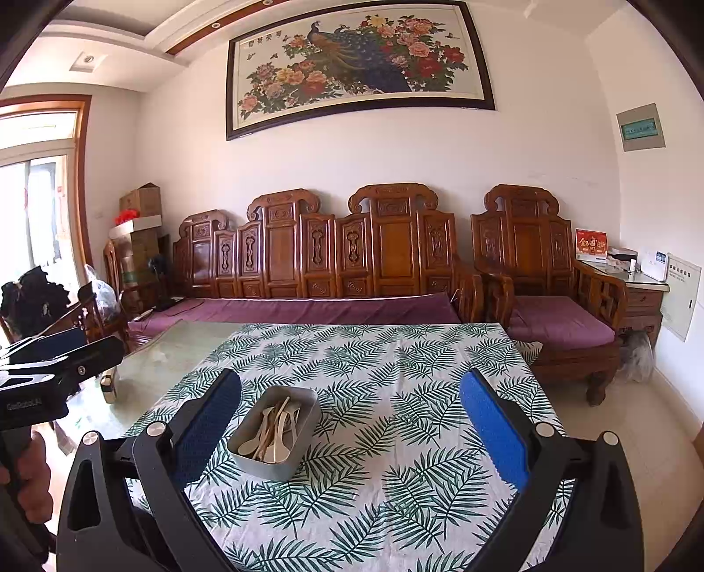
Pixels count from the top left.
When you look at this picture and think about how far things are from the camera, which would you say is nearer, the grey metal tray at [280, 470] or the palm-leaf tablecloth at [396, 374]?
the grey metal tray

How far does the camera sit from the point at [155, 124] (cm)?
164 cm

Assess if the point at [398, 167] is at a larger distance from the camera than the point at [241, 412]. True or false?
true

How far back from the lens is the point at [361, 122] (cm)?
141 cm

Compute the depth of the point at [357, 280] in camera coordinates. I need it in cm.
159 cm

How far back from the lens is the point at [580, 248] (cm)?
124 cm

